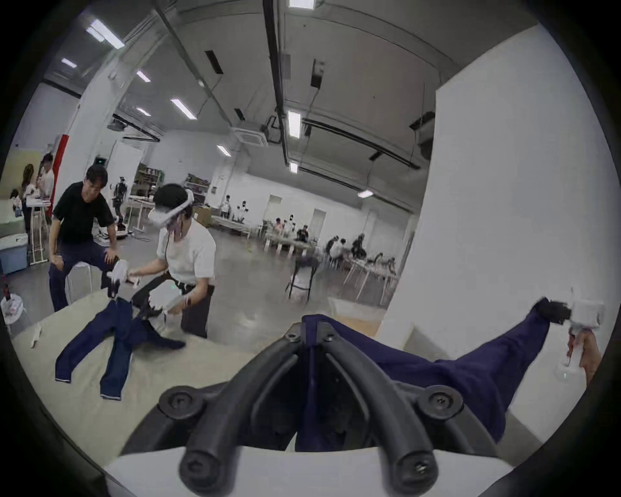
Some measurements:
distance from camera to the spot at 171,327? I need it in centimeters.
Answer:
Its depth is about 77 centimeters.
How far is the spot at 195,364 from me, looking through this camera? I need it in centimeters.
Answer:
Its depth is about 63 centimeters.
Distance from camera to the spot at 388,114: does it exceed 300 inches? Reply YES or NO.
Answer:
NO
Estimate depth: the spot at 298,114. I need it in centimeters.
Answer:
I'd estimate 321 centimeters.
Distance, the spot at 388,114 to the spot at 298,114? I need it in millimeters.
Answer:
3022 millimeters or so.
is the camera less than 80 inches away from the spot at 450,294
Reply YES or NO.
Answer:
YES
